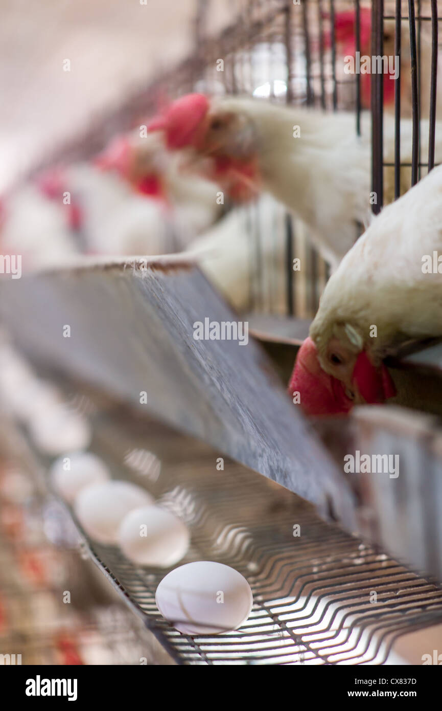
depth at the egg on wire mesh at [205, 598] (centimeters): 51.4
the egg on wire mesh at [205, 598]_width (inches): 1.6
